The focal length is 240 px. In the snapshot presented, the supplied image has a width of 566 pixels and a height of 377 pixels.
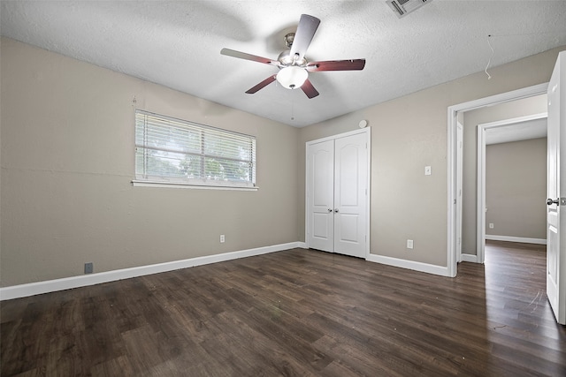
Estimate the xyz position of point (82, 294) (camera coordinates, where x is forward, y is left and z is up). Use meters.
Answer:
(2.44, 2.07, -1.10)

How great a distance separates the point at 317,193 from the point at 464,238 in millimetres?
2654

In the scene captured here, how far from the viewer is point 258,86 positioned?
2.61 metres

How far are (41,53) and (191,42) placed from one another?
1631 mm

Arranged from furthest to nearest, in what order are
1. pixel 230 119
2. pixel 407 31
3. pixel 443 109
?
pixel 230 119 > pixel 443 109 > pixel 407 31

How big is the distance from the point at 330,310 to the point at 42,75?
12.4 feet

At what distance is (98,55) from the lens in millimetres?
2586

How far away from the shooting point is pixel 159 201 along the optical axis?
3240 millimetres

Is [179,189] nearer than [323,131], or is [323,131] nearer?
[179,189]

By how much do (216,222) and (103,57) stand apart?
8.22 ft

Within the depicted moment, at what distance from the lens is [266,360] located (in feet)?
4.75

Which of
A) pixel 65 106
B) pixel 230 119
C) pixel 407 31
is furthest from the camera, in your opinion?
pixel 230 119

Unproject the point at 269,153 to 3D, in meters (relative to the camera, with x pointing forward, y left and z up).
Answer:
(4.60, 0.27, 0.69)

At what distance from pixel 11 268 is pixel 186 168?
2029mm

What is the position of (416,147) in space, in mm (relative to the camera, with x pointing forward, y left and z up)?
(3441, -1944, 607)

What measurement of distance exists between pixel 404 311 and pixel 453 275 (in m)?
1.48

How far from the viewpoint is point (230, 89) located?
3.36 metres

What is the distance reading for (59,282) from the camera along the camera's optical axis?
99.3 inches

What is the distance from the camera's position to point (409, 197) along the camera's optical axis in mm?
3480

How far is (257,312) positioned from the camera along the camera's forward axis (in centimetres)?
207

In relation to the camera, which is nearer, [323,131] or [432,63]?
[432,63]

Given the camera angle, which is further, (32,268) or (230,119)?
(230,119)

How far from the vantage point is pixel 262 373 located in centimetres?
134
